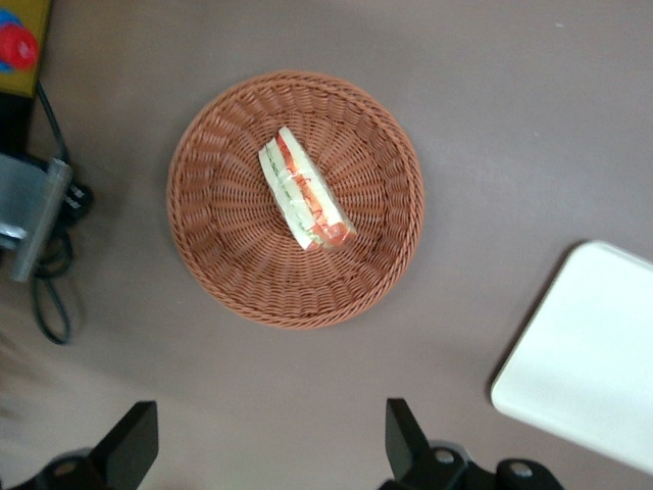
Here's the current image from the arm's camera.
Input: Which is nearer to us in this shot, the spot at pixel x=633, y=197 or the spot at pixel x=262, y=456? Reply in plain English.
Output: the spot at pixel x=633, y=197
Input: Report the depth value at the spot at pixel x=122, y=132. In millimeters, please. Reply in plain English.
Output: It's about 490mm away.
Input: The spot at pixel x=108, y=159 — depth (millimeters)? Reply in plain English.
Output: Its depth is about 498mm.
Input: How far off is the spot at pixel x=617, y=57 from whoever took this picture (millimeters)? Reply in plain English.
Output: I'd say 457mm.
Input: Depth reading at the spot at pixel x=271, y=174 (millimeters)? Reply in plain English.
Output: It's 434mm away.
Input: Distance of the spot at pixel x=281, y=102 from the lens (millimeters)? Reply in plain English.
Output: 451mm from the camera.
